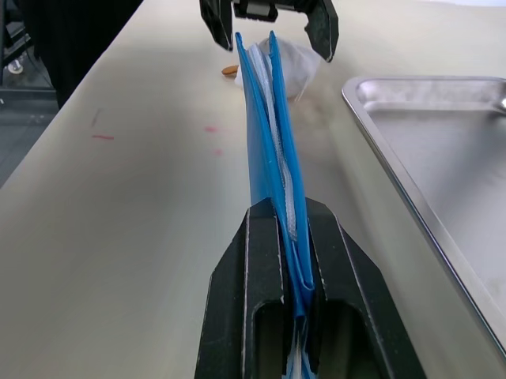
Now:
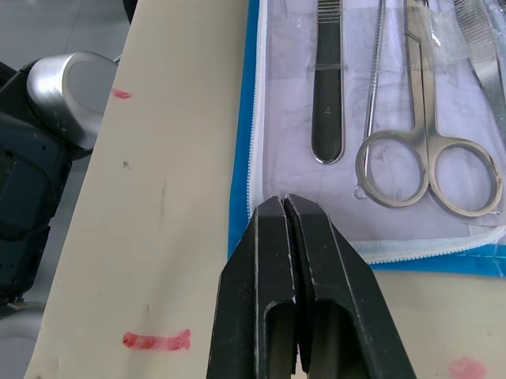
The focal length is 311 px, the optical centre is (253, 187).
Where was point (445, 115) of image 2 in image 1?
hidden
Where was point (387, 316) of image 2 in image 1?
on the gripper
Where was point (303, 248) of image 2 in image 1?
on the gripper
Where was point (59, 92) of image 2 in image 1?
out of view
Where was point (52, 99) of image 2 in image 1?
out of view
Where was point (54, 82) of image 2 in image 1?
out of view
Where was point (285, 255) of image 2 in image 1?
on the gripper
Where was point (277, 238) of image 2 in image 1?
on the gripper
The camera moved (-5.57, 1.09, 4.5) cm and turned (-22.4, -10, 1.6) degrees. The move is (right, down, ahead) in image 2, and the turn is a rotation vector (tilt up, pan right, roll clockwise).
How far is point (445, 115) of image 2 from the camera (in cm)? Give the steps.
Same point in image 1: hidden, so can't triangulate
Depth ≈ 10.7 cm
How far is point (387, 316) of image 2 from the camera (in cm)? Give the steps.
Same point in image 1: it moves with the camera, so can't triangulate
Depth ≈ 5.6 cm
